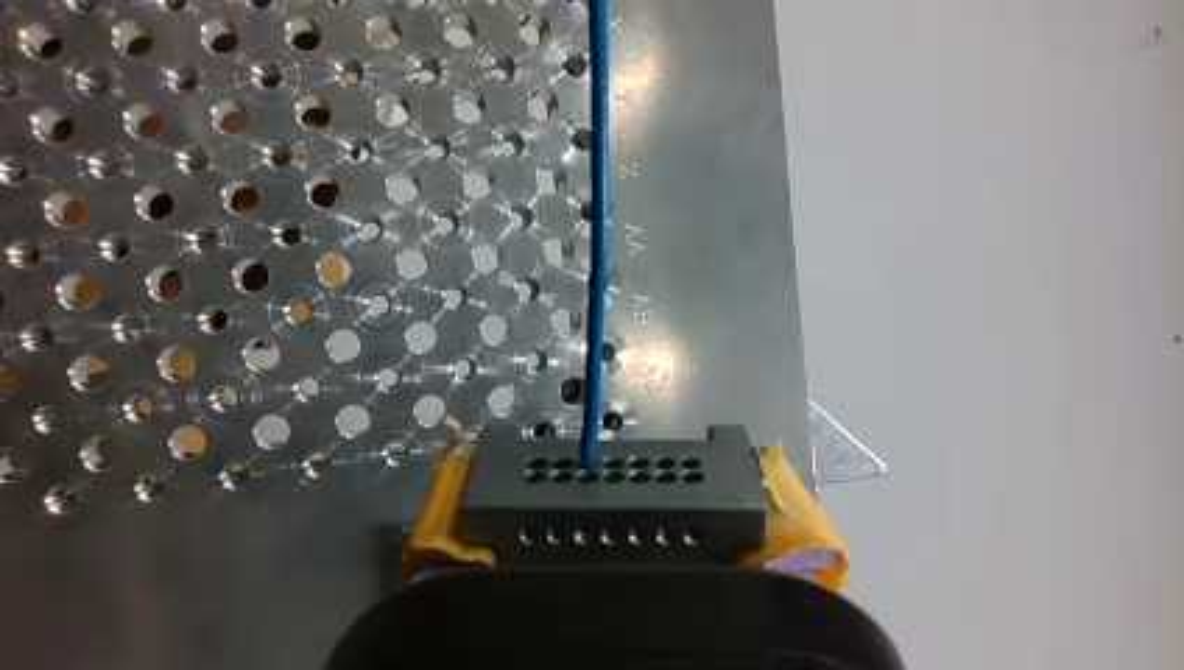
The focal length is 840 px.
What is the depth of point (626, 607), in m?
0.080
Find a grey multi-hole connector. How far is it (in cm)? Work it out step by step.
Location: (668, 506)
Edges: (464, 495), (763, 495)
Span in the image = 763 - 464 = 299 px
Actual span: about 4.0 cm
Distance = focal length * actual span / span in the image = 840 * 4.0 / 299 = 11.2 cm
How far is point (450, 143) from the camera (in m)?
0.225
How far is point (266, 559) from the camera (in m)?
0.218
